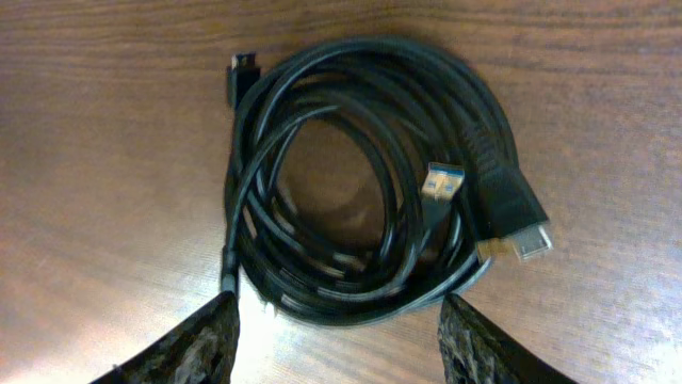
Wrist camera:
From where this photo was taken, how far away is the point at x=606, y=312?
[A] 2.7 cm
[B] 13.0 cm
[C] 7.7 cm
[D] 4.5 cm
B
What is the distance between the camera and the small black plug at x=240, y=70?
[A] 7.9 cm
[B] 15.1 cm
B
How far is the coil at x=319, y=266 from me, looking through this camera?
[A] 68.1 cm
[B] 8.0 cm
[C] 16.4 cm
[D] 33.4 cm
C
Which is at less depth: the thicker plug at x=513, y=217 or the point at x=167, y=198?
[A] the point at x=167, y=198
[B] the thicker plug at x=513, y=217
B
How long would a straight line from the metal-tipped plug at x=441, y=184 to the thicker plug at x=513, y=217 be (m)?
0.024 m
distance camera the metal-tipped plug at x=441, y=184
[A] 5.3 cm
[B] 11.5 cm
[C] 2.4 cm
B
